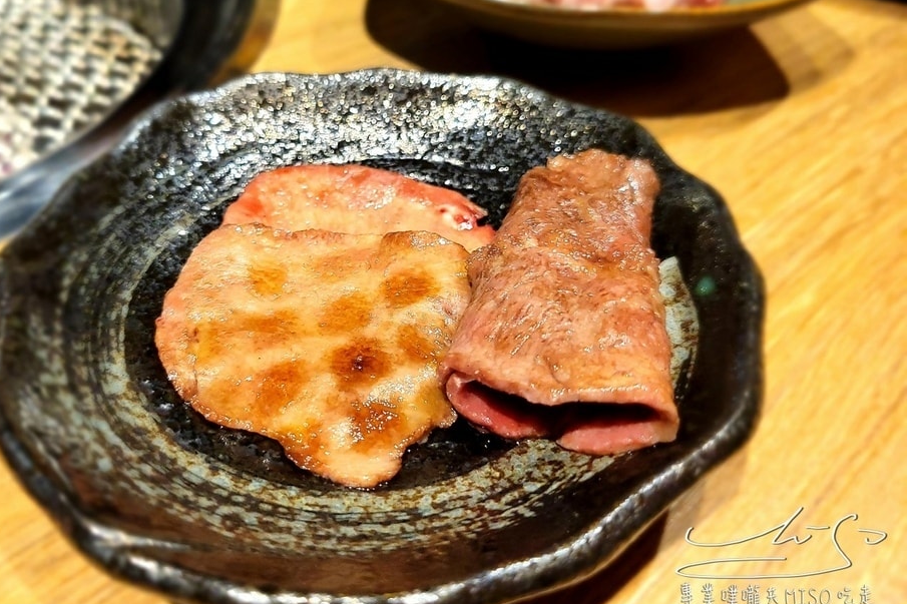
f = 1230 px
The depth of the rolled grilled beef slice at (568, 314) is 25.2 centimetres.
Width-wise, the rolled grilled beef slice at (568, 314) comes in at 4.0 centimetres.
